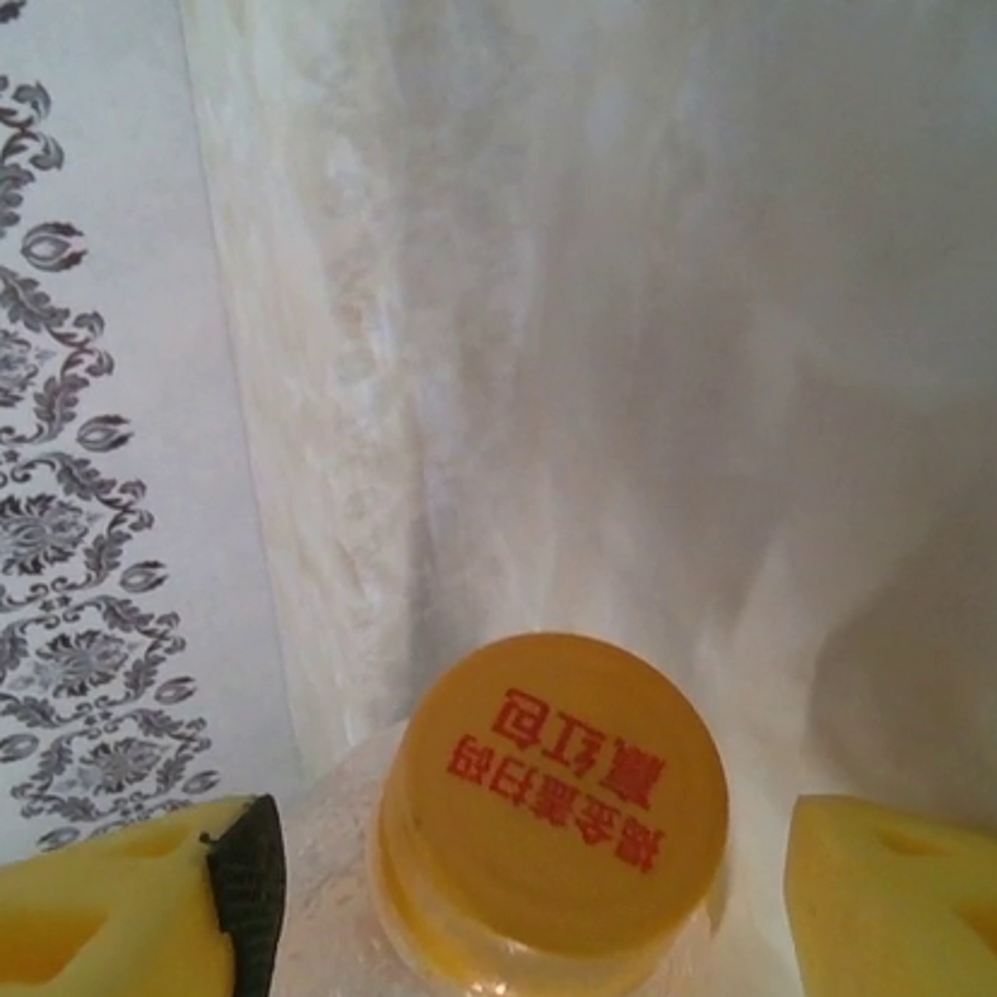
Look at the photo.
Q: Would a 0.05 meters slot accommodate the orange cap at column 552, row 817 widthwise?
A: yes
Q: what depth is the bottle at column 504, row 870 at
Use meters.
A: 0.075 meters
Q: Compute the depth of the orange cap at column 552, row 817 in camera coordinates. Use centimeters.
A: 7.8 centimeters
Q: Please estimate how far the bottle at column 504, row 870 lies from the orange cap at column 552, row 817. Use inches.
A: 0.2 inches
